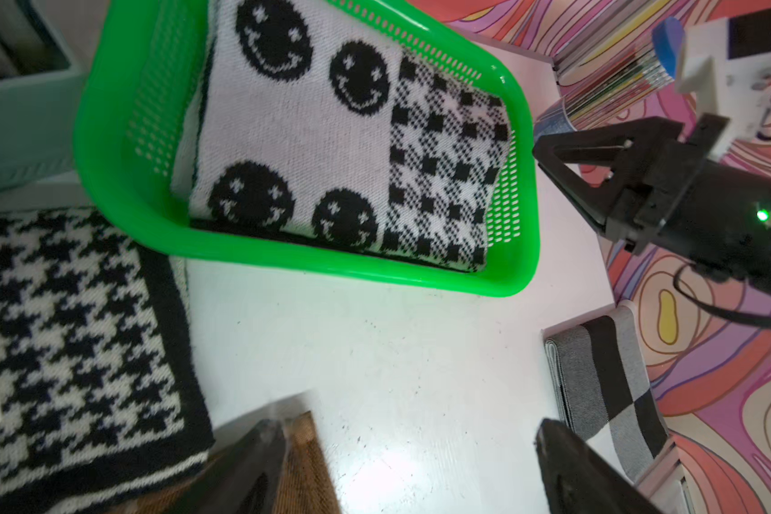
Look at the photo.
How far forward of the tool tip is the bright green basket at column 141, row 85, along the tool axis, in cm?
15.7 centimeters
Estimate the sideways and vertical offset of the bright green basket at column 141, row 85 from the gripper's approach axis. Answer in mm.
169 millimeters to the left and 97 millimeters up
